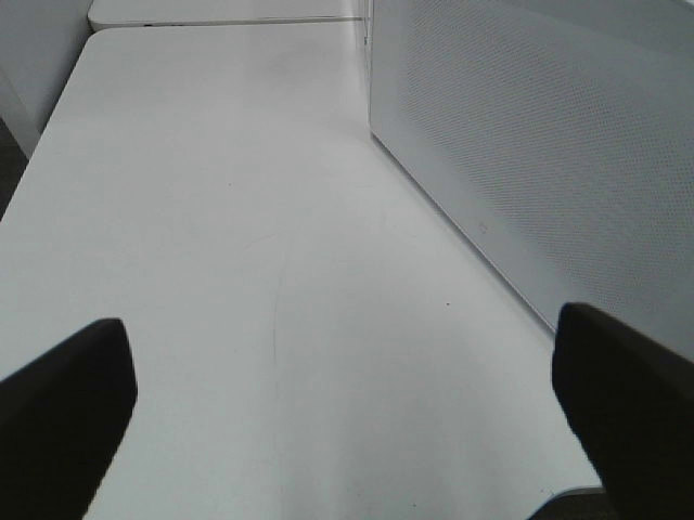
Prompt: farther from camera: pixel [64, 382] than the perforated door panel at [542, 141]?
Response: No.

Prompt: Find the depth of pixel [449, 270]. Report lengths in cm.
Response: It's about 43.4cm away.

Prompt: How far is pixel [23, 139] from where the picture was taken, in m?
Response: Estimated at 0.565m.

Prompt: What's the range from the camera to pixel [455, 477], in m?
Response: The camera is 0.331m from pixel [455, 477].

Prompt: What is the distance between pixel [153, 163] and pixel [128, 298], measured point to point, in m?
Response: approx 0.160m

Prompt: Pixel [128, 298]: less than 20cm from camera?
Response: No.

